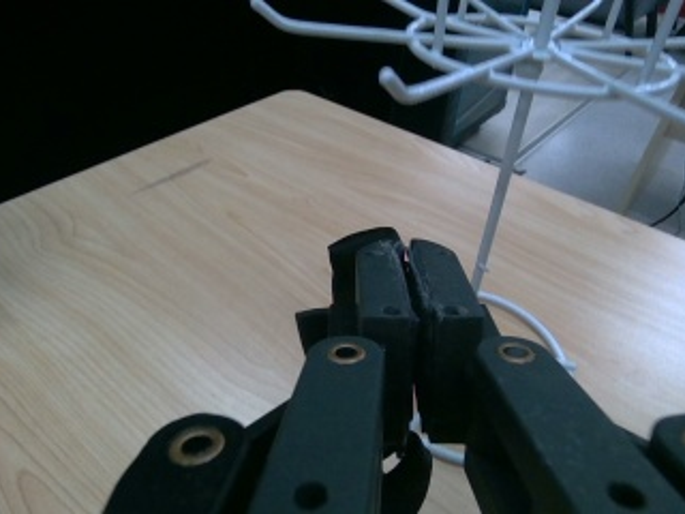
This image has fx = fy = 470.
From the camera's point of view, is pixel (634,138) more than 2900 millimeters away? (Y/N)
N
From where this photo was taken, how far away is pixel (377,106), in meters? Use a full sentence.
The depth of pixel (377,106) is 1.459 meters.
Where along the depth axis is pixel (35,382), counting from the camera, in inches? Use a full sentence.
Looking through the camera, pixel (35,382) is about 11.7 inches away.
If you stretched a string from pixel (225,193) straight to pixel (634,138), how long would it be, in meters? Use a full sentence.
Between pixel (225,193) and pixel (634,138), the distance is 2.137 meters.
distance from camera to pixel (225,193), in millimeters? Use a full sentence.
In this image, the depth of pixel (225,193) is roughly 451 millimeters.
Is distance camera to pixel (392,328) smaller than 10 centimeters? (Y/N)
Y
